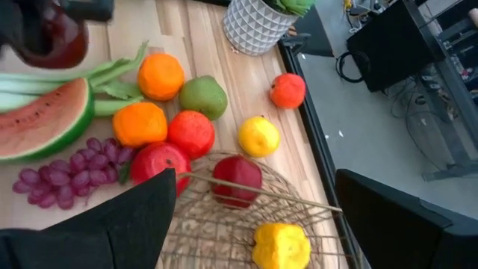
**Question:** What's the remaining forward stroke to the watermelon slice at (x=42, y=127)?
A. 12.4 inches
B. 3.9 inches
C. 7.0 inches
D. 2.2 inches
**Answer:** C. 7.0 inches

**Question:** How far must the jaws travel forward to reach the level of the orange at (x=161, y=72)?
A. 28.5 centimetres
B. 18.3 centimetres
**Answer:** A. 28.5 centimetres

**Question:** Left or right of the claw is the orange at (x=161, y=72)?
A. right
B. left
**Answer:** B. left

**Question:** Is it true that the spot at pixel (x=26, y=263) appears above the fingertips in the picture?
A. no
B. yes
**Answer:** A. no

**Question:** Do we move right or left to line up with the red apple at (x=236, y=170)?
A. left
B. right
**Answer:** A. left

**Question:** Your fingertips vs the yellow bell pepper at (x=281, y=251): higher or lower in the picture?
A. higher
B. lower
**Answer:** A. higher

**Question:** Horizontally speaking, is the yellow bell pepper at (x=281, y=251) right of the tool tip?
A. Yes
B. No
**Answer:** A. Yes

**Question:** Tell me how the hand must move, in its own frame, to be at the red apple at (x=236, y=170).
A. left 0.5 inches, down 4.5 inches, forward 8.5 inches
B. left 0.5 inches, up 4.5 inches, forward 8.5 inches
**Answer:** A. left 0.5 inches, down 4.5 inches, forward 8.5 inches

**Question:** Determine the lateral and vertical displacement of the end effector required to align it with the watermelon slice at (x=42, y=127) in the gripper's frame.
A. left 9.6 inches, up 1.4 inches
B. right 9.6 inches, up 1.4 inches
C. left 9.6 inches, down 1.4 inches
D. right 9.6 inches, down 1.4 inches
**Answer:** C. left 9.6 inches, down 1.4 inches

